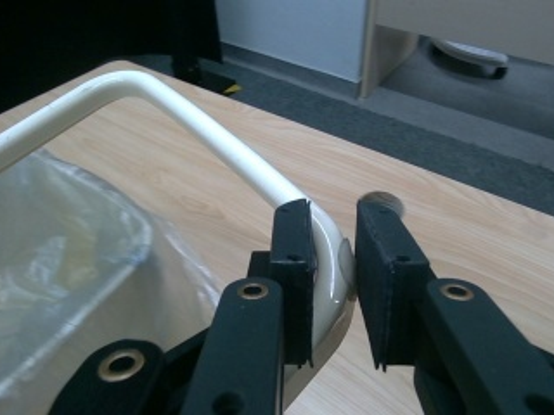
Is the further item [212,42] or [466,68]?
[466,68]

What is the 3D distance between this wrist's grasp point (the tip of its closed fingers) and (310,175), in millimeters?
334

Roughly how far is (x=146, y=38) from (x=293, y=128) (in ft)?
4.230

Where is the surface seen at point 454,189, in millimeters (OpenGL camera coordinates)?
(200, 21, -412)

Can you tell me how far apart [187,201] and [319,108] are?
1275mm

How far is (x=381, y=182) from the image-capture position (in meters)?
0.427

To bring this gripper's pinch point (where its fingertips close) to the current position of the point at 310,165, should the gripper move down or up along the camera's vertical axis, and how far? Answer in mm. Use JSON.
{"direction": "up", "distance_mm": 58}

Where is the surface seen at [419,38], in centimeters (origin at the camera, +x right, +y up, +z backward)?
(76.4, 90.3, -195.8)

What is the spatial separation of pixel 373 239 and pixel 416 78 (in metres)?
1.835

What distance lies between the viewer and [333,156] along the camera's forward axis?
1.523 ft

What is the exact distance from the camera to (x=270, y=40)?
1.720m

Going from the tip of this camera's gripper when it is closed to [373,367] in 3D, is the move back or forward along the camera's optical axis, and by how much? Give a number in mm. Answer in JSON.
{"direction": "forward", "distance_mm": 176}

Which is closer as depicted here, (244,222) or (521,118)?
(244,222)

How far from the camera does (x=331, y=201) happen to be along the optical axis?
0.413 m

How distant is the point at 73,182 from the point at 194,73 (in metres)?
1.572

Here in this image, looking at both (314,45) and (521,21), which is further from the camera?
(314,45)

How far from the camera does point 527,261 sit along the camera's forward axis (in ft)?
1.120

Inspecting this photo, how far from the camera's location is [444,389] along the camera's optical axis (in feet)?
0.206

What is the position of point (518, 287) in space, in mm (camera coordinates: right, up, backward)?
(217, -73, -325)

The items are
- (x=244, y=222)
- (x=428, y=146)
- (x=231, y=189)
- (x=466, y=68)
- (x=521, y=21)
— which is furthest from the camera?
(x=466, y=68)

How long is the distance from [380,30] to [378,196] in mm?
1296

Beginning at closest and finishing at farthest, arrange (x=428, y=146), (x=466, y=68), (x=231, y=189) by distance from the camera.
(x=231, y=189), (x=428, y=146), (x=466, y=68)

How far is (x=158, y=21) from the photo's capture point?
156.3 cm

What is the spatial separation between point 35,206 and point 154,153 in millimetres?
226

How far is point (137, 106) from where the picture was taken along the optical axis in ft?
1.854

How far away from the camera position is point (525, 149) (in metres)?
1.328

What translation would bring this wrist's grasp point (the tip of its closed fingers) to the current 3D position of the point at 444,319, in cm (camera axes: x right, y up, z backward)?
(1.2, -1.2, 5.2)
